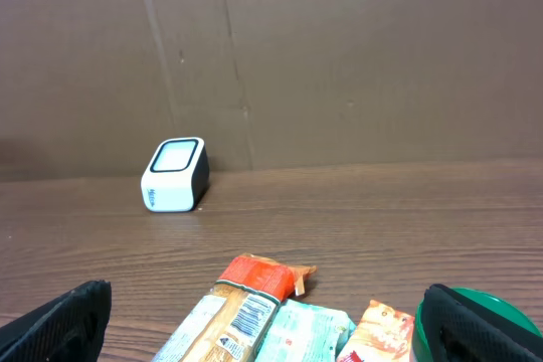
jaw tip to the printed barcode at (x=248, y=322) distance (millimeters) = 203
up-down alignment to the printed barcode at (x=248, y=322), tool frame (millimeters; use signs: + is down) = 155
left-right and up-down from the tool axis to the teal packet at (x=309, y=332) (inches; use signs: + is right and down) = 1.3, 6.2
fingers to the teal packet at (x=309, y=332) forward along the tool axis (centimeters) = 12.2
